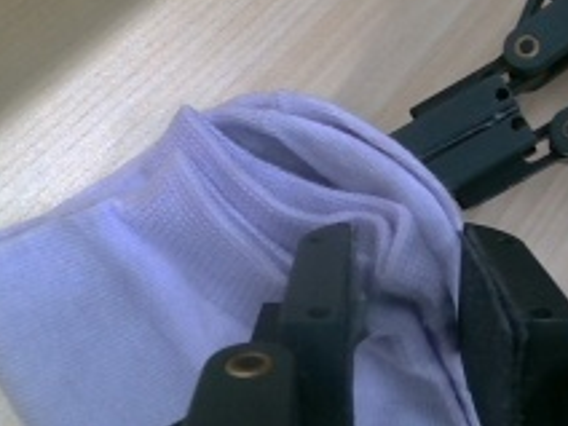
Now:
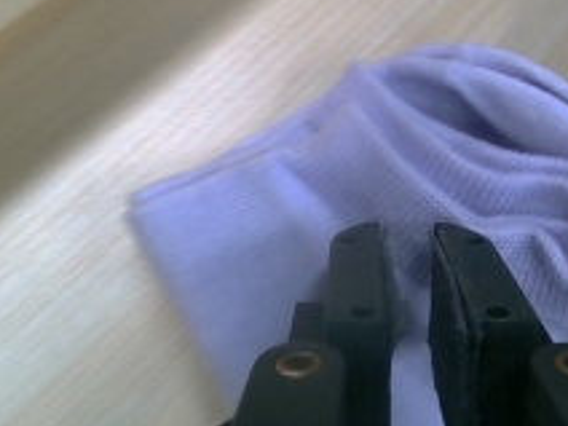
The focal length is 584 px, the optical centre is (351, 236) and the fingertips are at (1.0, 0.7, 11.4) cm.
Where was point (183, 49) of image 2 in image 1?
[8, 105]
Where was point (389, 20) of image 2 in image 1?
[232, 64]
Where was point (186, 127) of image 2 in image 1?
[12, 184]
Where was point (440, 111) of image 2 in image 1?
[270, 155]
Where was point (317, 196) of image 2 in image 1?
[149, 248]
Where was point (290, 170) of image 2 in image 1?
[121, 220]
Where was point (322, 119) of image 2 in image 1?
[154, 168]
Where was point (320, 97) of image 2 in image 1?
[154, 146]
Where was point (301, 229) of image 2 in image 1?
[132, 279]
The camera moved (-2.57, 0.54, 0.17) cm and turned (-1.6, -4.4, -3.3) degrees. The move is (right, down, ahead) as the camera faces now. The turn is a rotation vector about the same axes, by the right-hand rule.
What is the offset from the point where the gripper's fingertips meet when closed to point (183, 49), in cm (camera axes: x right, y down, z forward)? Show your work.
Same point in image 1: (8, 105)
Lens distortion: small
Corrected for the turn = (8, 105) rotated by (1.6, 4.4, 3.3) degrees = (72, 76)
Parallax in x = 72 − 183 = -111 px
Pixels from centre = 72 − 351 = -279 px
Depth = (focal length × move right − pixels from centre × move ahead) / parallax = (584 × (-2.57) − (-279) × 0.17) / (-111) = (-1500.88 − (-47.43)) / (-111) = -1453.45 / (-111) = 13.1 cm
Right of the camera = (x − centre x) × depth / focal length = (183 − 351) × 13.1 / 584 = -3.8 cm
Down from the camera = (y − centre y) × depth / focal length = (49 − 236) × 13.1 / 584 = -4.2 cm
Offset = (right, down, depth) − fingertips = (-3.8, -4.2, 13.1) − (1.0, 0.7, 11.4) = (-4.8, -4.9, 1.7) cm
Between the fingers? no
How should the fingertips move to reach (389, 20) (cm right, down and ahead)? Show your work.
Same point in image 1: (232, 64)
Lens distortion: small
Corrected for the turn = (232, 64) rotated by (1.6, 4.4, 3.3) degrees = (288, 43)
Parallax in x = 288 − 389 = -101 px
Pixels from centre = 288 − 351 = -63 px
Depth = (focal length × move right − pixels from centre × move ahead) / parallax = (584 × (-2.57) − (-63) × 0.17) / (-101) = (-1500.88 − (-10.71)) / (-101) = -1490.17 / (-101) = 14.8 cm
Right of the camera = (x − centre x) × depth / focal length = (389 − 351) × 14.8 / 584 = 1.0 cm
Down from the camera = (y − centre y) × depth / focal length = (20 − 236) × 14.8 / 584 = -5.5 cm
Offset = (right, down, depth) − fingertips = (1.0, -5.5, 14.8) − (1.0, 0.7, 11.4) = (0.0, -6.2, 3.4) cm
Between the fingers? no
